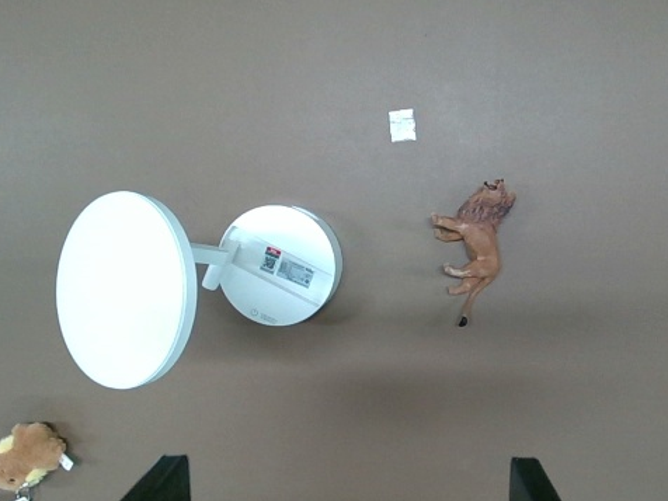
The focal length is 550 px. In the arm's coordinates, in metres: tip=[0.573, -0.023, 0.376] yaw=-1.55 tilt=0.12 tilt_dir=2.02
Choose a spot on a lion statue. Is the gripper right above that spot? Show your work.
Lion statue: at (476, 222)
Where the gripper would land: (417, 273)
Gap right in the picture ≈ 0.058 m
Gap up in the picture ≈ 0.051 m
Picture right, in the arm's axes = (cos(yaw), sin(yaw)) = (cos(-1.55), sin(-1.55)) = (0.021, -1.000)
Picture up, in the arm's axes = (-sin(yaw), cos(yaw)) = (1.000, 0.021)
Move = gap right × picture right + gap up × picture up = 0.058 × (0.021, -1.000) + 0.051 × (1.000, 0.021) = (0.052, -0.057) m
New position = tip + move = (0.573, -0.023) + (0.052, -0.057) = (0.625, -0.080) m
Length of the move = √(0.052² + (-0.057)²) = 0.077 m
Lined up (within 0.02 m)? 0.077 ≥ 0.02, so no
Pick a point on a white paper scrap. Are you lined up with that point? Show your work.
White paper scrap: at (402, 121)
Where the gripper would land: (417, 273)
Gap right in the picture ≈ -0.012 m
Gap up in the picture ≈ 0.149 m
Picture right, in the arm's axes = (cos(yaw), sin(yaw)) = (cos(-1.55), sin(-1.55)) = (0.021, -1.000)
Picture up, in the arm's axes = (-sin(yaw), cos(yaw)) = (1.000, 0.021)
Move = gap right × picture right + gap up × picture up = -0.012 × (0.021, -1.000) + 0.149 × (1.000, 0.021) = (0.149, 0.015) m
New position = tip + move = (0.573, -0.023) + (0.149, 0.015) = (0.722, -0.008) m
Length of the move = √(0.149² + 0.015²) = 0.150 m
Lined up (within 0.02 m)? 0.150 ≥ 0.02, so no
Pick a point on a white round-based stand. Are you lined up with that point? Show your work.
White round-based stand: at (127, 278)
Where the gripper would land: (417, 273)
Gap right in the picture ≈ -0.156 m
Gap up in the picture ≈ 0.035 m
Picture right, in the arm's axes = (cos(yaw), sin(yaw)) = (cos(-1.55), sin(-1.55)) = (0.021, -1.000)
Picture up, in the arm's axes = (-sin(yaw), cos(yaw)) = (1.000, 0.021)
Move = gap right × picture right + gap up × picture up = -0.156 × (0.021, -1.000) + 0.035 × (1.000, 0.021) = (0.032, 0.157) m
New position = tip + move = (0.573, -0.023) + (0.032, 0.157) = (0.605, 0.134) m
Length of the move = √(0.032² + 0.157²) = 0.160 m
Lined up (within 0.02 m)? 0.160 ≥ 0.02, so no
